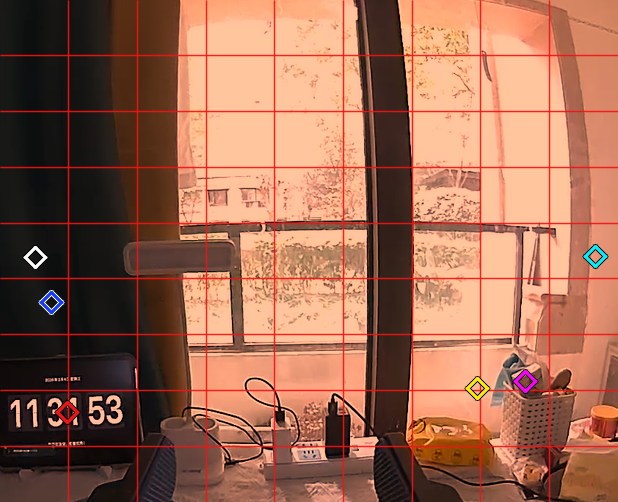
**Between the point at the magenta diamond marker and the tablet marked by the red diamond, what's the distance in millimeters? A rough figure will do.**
700 millimeters

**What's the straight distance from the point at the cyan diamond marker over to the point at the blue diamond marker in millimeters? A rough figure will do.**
2451 millimeters

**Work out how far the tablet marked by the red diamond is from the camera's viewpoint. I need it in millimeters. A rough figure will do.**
593 millimeters

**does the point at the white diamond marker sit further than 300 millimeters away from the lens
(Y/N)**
Y

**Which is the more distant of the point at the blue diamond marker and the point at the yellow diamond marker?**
the point at the yellow diamond marker

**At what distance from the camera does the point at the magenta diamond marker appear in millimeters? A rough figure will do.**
598 millimeters

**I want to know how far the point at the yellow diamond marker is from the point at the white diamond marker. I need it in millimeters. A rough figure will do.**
2101 millimeters

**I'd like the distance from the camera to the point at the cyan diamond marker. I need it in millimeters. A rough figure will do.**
2100 millimeters

